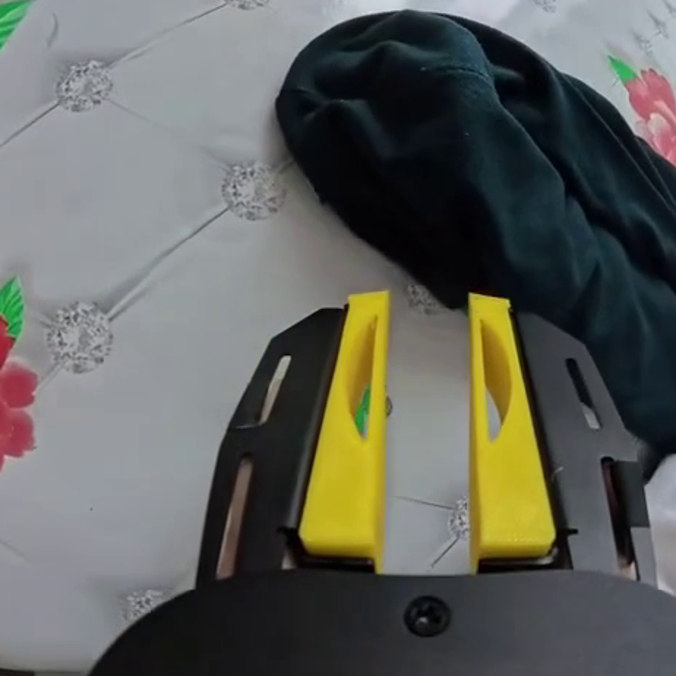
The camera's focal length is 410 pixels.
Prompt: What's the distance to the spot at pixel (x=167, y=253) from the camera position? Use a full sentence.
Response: From where the picture was taken, the spot at pixel (x=167, y=253) is about 7.2in away.

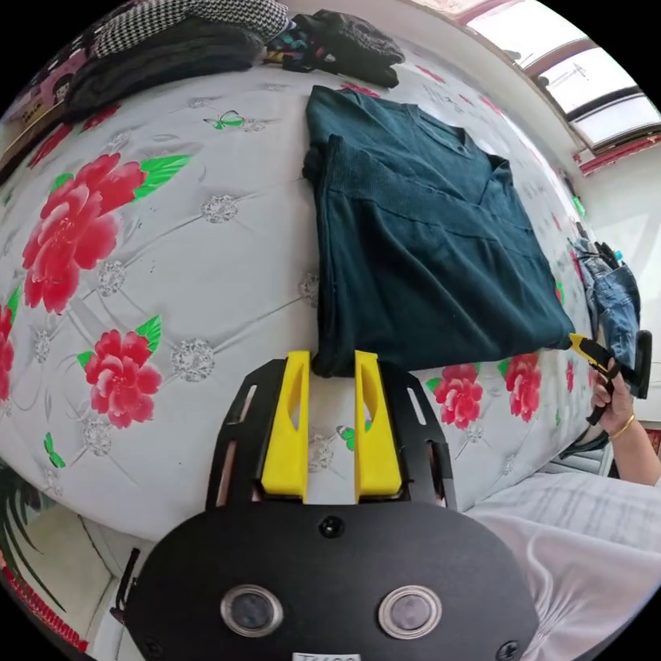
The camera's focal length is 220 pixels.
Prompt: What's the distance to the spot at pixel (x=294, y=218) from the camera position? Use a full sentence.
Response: From where the picture was taken, the spot at pixel (x=294, y=218) is about 7.0in away.

